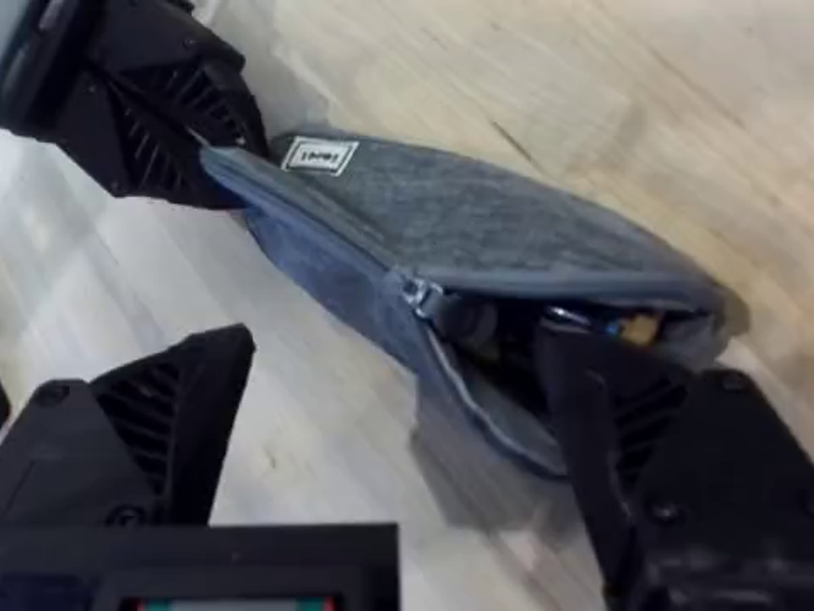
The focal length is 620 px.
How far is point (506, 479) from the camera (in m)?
0.28
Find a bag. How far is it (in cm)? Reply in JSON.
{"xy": [443, 252], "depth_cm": 22.2}
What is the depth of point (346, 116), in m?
0.34
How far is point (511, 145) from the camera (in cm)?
29.2
